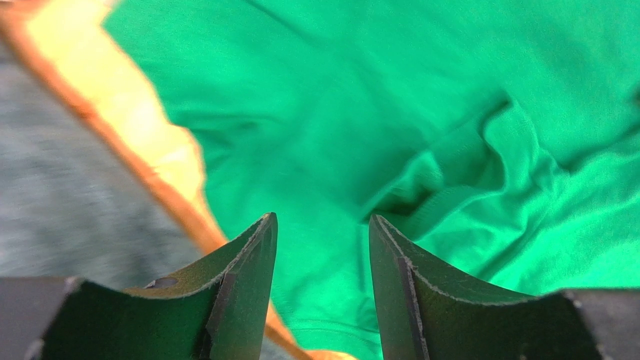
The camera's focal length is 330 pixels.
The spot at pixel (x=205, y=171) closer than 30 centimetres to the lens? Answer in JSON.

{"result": true}

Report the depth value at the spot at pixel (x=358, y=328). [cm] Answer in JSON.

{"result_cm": 26.8}

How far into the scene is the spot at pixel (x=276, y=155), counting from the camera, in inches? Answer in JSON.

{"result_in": 9.4}

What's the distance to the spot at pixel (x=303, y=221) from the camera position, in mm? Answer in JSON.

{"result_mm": 254}

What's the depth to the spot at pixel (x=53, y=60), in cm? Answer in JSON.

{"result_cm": 24.6}

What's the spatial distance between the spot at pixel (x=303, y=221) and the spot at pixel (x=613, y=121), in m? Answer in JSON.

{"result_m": 0.226}

